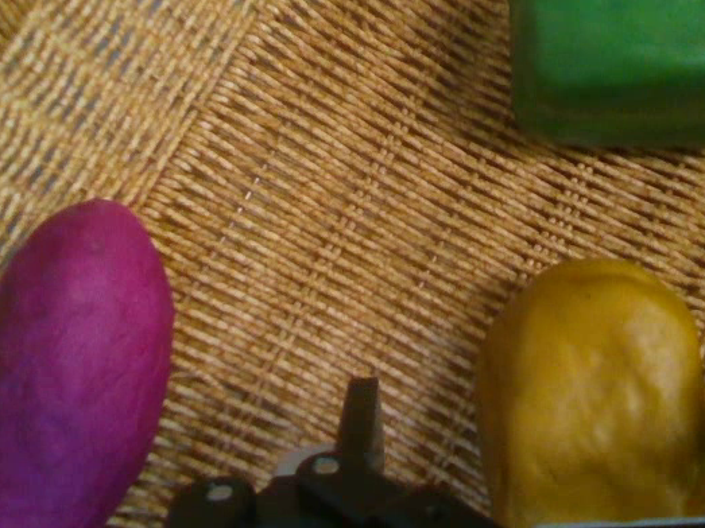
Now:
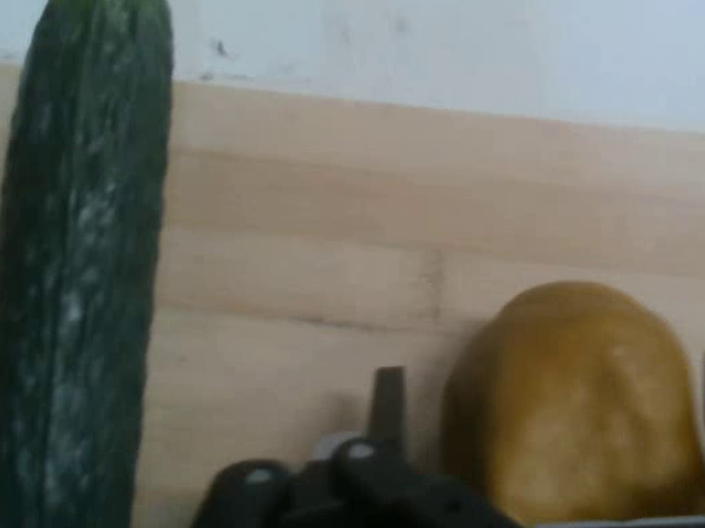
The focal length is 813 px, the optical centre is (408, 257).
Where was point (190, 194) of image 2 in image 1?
out of view
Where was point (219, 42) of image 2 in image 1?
out of view
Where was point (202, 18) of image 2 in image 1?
out of view
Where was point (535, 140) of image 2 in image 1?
out of view
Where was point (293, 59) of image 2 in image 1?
out of view
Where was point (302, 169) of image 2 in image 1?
out of view
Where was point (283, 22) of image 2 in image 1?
out of view
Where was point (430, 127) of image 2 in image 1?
out of view
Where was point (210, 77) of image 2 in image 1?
out of view
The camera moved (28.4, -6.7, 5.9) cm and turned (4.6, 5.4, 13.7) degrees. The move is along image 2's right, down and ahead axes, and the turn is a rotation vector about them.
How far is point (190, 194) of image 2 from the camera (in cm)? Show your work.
Same point in image 1: out of view, so can't triangulate
Depth by eye ≈ 24.7 cm
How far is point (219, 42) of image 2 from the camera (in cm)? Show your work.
Same point in image 1: out of view, so can't triangulate
Depth by eye ≈ 27.0 cm
